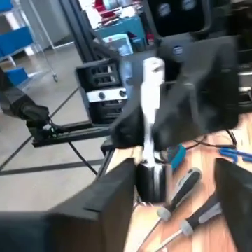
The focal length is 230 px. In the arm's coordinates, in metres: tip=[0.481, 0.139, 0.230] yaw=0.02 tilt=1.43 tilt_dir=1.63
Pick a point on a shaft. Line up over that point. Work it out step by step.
Shaft: pixel (153, 91)
Where the gripper would land: (177, 166)
Gap right in the image ~ -0.002 m
Gap up in the image ~ 0.026 m
Image right, in the arm's axes = (cos(yaw), sin(yaw)) = (cos(0.02), sin(0.02)) = (1.000, 0.020)
Image up, in the arm's axes = (-sin(yaw), cos(yaw)) = (-0.020, 1.000)
Move = gap right * image right + gap up * image up = -0.002 * (1.000, 0.020) + 0.026 * (-0.020, 1.000) = (-0.003, 0.026) m
Target = tip + move = (0.481, 0.139) + (-0.003, 0.026) = (0.478, 0.165) m
Length of the move = sqrt((-0.003)**2 + 0.026**2) = 0.026 m
Lined up already (within 0.02 m)? 0.026 >= 0.02, so no
